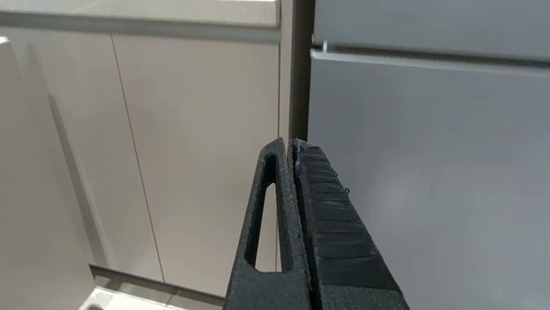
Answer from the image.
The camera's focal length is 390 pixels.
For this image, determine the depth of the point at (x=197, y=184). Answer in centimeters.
Estimated at 82.0 cm.
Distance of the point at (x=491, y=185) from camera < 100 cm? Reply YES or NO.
YES.
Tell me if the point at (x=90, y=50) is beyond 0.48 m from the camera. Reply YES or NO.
YES.
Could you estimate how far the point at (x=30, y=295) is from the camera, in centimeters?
I'd estimate 81.5 cm.
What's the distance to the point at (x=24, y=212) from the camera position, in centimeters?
That's 76.8 cm.
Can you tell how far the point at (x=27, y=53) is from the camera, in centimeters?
Looks like 76.4 cm.
